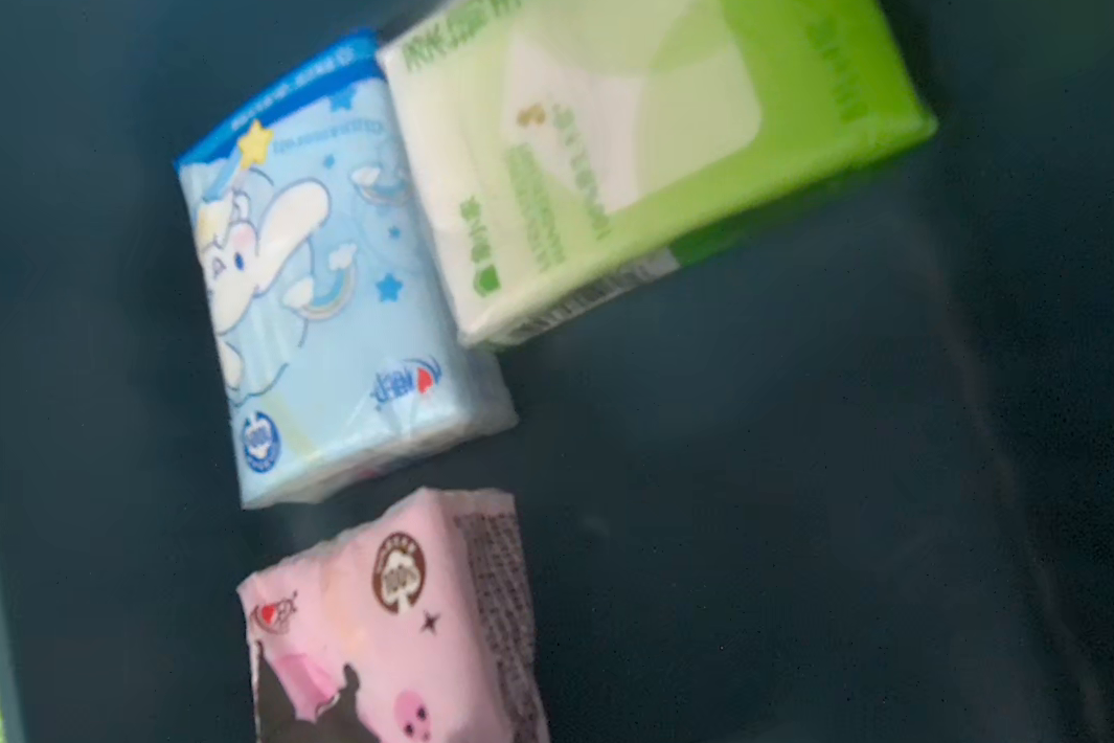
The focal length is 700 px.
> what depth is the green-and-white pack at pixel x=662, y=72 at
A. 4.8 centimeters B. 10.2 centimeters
B
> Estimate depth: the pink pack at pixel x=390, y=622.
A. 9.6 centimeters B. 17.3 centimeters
A
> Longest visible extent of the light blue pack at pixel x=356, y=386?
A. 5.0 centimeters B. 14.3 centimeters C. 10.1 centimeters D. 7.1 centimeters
D
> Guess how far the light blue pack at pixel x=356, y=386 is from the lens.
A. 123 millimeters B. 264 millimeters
A
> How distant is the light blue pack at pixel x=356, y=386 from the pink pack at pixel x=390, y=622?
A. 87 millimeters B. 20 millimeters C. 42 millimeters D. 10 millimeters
C
